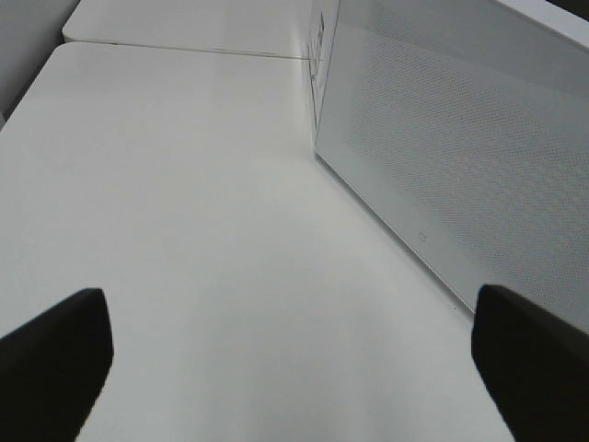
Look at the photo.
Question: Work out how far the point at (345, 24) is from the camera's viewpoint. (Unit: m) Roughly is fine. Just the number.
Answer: 0.41

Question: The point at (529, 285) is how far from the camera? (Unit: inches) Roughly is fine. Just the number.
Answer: 13

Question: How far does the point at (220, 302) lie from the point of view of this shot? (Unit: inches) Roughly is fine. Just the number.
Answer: 15

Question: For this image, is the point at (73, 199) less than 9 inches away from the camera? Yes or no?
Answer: No.

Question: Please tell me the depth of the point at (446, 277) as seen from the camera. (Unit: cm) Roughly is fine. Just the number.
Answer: 41

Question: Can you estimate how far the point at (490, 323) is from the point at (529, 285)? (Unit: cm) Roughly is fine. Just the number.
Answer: 25

